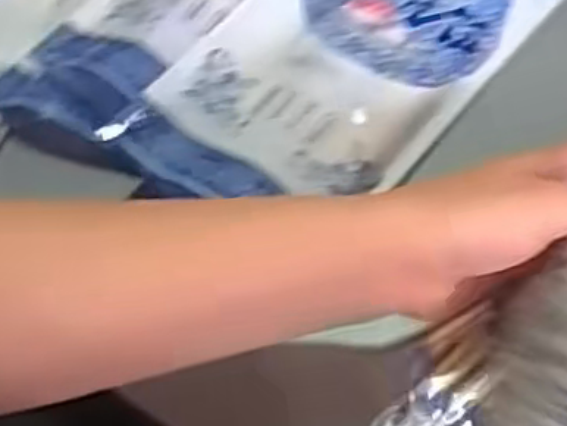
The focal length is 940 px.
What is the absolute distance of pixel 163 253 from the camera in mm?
382

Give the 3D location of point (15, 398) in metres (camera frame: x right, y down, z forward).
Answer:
(-0.107, 0.074, 0.412)

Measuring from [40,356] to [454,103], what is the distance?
25.9 cm

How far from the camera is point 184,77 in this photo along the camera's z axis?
521mm

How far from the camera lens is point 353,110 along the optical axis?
504 millimetres

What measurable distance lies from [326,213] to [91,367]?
0.11 meters

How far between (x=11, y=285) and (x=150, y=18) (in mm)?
210

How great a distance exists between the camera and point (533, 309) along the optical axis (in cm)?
38.7

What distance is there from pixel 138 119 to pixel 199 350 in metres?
0.16

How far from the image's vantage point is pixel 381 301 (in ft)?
1.27

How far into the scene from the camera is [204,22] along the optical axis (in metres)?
0.54

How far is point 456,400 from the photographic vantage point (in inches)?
16.65

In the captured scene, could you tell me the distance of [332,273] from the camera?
378 mm

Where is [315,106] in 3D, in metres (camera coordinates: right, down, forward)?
(0.017, -0.056, 0.500)

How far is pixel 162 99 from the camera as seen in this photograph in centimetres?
51.6

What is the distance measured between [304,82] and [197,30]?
0.231 ft

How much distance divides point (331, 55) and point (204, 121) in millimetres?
78

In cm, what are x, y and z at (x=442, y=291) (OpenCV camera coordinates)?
(6.5, 3.2, 38.3)
